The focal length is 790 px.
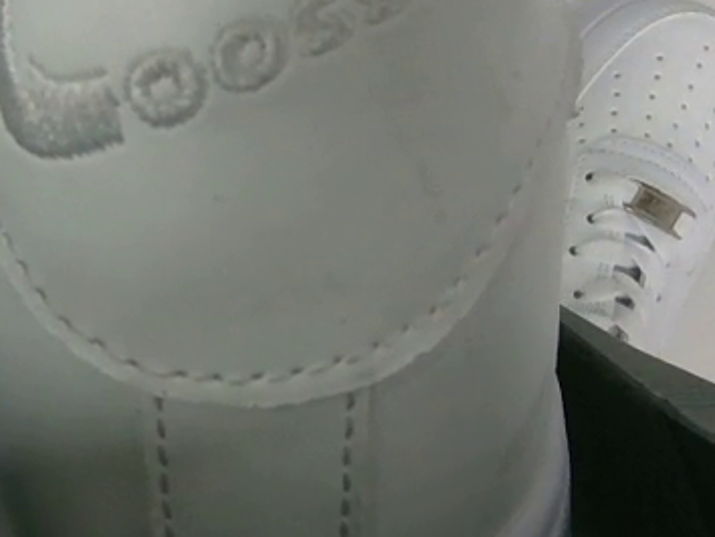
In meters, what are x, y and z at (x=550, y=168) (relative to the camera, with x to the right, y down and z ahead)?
(0.019, -0.010, 0.078)

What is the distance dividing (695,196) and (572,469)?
20.2cm

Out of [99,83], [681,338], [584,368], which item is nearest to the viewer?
[99,83]

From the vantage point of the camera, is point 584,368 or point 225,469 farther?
point 584,368

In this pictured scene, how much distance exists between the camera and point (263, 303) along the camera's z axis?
0.07m

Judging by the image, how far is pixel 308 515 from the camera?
75mm

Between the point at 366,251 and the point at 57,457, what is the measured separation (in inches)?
1.46

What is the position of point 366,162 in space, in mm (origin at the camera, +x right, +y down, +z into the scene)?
(1, -9, 65)

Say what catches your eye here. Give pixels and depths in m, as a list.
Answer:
- white sneaker (261, 208): 0.064 m

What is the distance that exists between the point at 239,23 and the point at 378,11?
1.1 centimetres

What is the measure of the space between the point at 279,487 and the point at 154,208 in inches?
1.11

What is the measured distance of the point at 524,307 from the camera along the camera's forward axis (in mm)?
81

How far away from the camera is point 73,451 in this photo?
7.5 cm

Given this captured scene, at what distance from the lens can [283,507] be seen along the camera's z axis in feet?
0.24

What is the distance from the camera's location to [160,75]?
59 mm

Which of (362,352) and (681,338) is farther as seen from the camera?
(681,338)

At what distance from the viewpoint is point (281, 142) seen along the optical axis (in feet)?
0.20

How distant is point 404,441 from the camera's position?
2.96 inches
